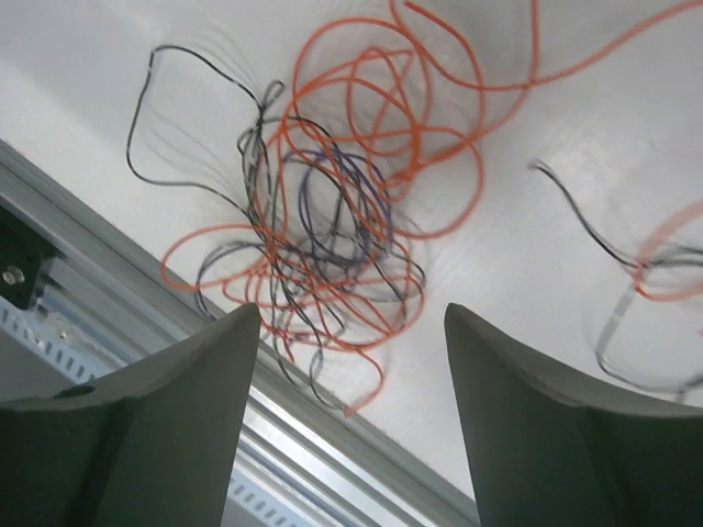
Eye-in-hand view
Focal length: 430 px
In this picture, how far from the camera is the spot at pixel 482,314?
[A] 92.4 cm [B] 24.3 cm [C] 59.3 cm [D] 38.0 cm
B
Distance, the spot at pixel 137,201 to the spot at pixel 443,468?
[A] 47.0 cm [B] 27.0 cm [C] 15.6 cm
B
Need depth of the spot at pixel 374,216 from the camera.
[A] 23.6 cm [B] 43.9 cm
A
What's the depth to the spot at pixel 137,201?
[A] 16.8 cm [B] 26.9 cm
B
Say the depth of the spot at pixel 493,257.
[A] 22.9 cm [B] 47.3 cm [C] 97.6 cm [D] 11.1 cm
A
What's the z-distance of the spot at pixel 443,468 from the camera?
[A] 15.9 cm [B] 29.8 cm [C] 56.1 cm [D] 105.3 cm
B
Tell me how far into the scene the spot at pixel 625,101 sits, measured from the camera.
[A] 18.7 cm [B] 31.2 cm
A
Estimate the distance that separates the spot at pixel 625,101 and the spot at pixel 482,314.
[A] 1.9 cm [B] 6.6 cm [C] 12.3 cm [D] 3.6 cm
C
